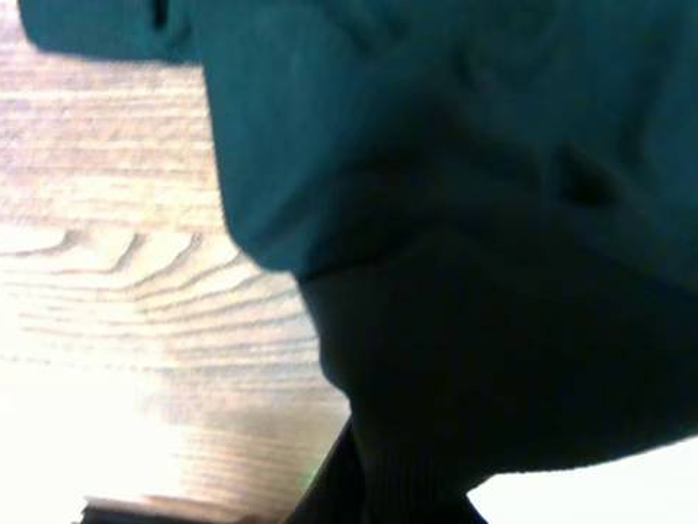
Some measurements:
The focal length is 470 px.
Q: What's the range from the camera to pixel (311, 141)? Use centimetres. Just the number.
A: 19.2
Q: Which sits further from the lens, pixel (301, 99) or pixel (47, 403)?
A: pixel (47, 403)
Q: Looking at this photo, what's the depth of pixel (384, 131)? Use centimetres. Just the number.
A: 18.4
Q: What's the distance from my viewpoint to pixel (637, 139)? Use centimetres. Just the number.
A: 16.3
Q: If I drew a straight line from pixel (439, 181) to pixel (447, 98), how long would it be? Use centimetres. Just the number.
A: 3.2
